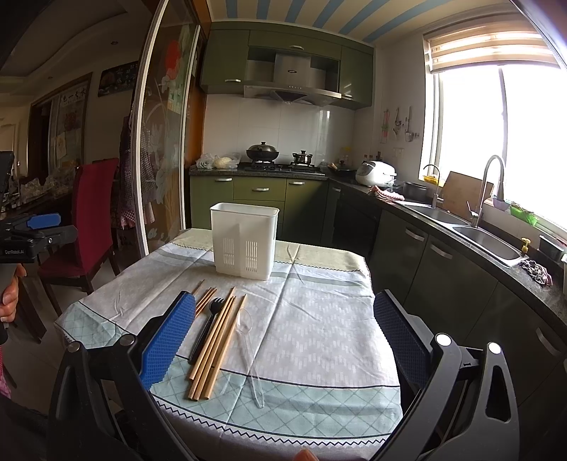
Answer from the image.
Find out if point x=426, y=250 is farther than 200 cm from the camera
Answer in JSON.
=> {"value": false}
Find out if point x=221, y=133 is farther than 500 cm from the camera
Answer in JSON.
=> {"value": false}
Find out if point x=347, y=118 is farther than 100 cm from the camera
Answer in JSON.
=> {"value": true}
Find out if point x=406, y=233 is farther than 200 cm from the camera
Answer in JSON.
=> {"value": false}
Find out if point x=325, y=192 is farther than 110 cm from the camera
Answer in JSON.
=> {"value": true}
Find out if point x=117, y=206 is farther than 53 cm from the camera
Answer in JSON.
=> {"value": true}
